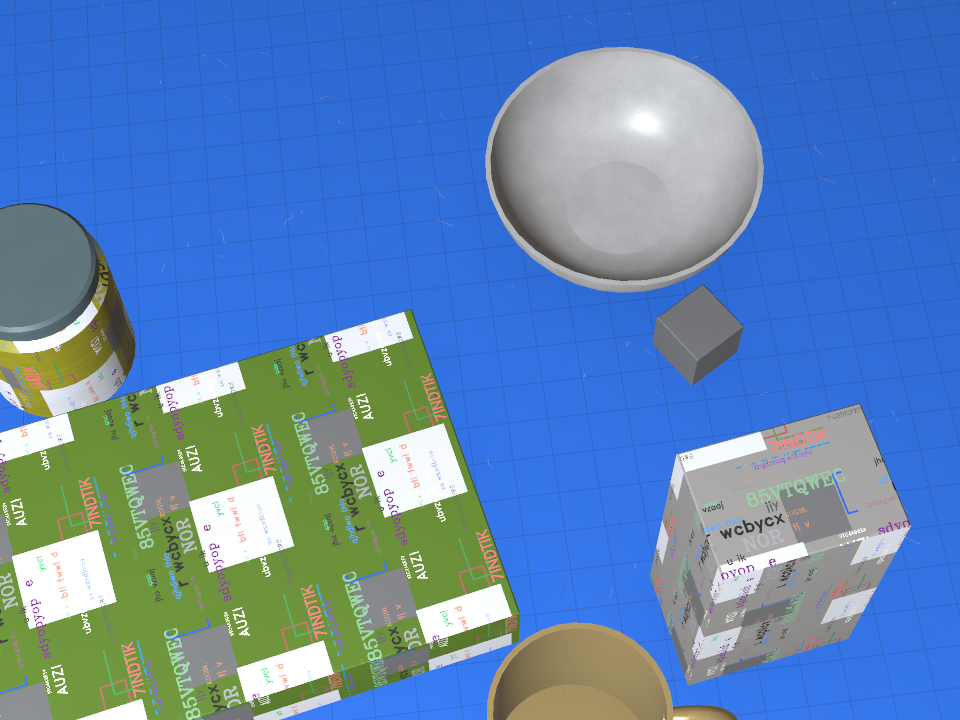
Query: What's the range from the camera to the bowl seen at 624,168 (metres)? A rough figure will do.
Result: 1.15 m.
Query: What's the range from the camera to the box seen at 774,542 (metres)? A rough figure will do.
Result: 0.86 m.
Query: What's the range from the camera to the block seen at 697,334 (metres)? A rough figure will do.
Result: 1.06 m.
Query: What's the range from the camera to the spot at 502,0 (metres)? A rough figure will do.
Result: 1.20 m.
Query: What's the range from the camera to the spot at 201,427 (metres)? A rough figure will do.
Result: 1.02 m.
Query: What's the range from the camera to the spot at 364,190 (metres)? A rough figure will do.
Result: 1.15 m.
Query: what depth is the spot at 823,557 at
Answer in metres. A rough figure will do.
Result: 0.87 m.
